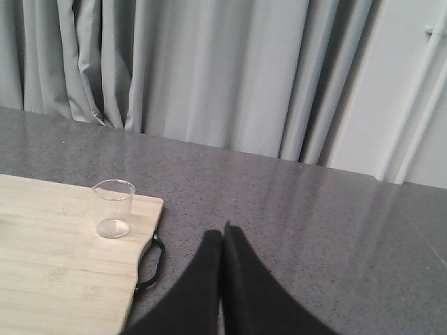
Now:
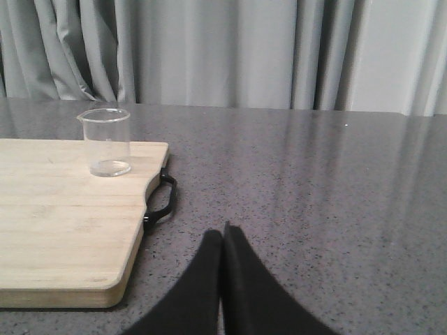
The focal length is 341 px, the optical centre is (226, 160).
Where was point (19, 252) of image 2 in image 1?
[41, 318]
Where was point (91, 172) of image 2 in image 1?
[97, 231]
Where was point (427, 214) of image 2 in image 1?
[358, 304]
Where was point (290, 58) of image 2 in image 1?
[284, 115]
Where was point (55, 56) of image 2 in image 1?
[73, 83]
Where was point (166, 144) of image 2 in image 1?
[161, 201]
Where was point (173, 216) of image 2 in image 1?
[158, 283]
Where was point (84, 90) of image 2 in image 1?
[95, 115]
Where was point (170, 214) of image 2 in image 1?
[156, 282]
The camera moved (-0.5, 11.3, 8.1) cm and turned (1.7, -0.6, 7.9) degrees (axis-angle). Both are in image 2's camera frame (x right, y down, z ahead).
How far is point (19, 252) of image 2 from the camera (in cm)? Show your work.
Match in image 1: (41, 318)
Lens distortion: small
Corrected for the turn = (41, 318) rotated by (-1.7, 0.6, -7.9) degrees = (67, 354)
Disparity in y = 354 − 252 = 102 px
Pixels from centre = 354 − 160 = 194 px
Depth = (focal length × move down − pixels from centre × move ahead) ÷ disparity = (341 × 11.3 − 194 × 8.1) ÷ 102 = (3853.3 − 1571.4) ÷ 102 = 2281.9 ÷ 102 = 22.4 cm
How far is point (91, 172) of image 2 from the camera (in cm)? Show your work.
Match in image 1: (97, 231)
Lens distortion: small
Corrected for the turn = (97, 231) rotated by (-1.7, 0.6, -7.9) degrees = (112, 258)
Disparity in y = 258 − 172 = 86 px
Pixels from centre = 258 − 160 = 98 px
Depth = (focal length × move down − pixels from centre × move ahead) ÷ disparity = (341 × 11.3 − 98 × 8.1) ÷ 86 = (3853.3 − 793.8) ÷ 86 = 3059.5 ÷ 86 = 35.6 cm
